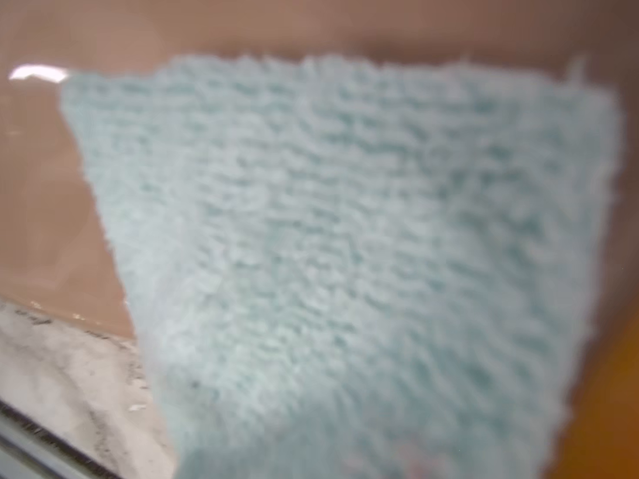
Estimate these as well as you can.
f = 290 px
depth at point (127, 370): 15 cm
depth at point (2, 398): 18 cm
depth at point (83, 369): 16 cm
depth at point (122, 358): 15 cm
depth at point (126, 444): 16 cm
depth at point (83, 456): 17 cm
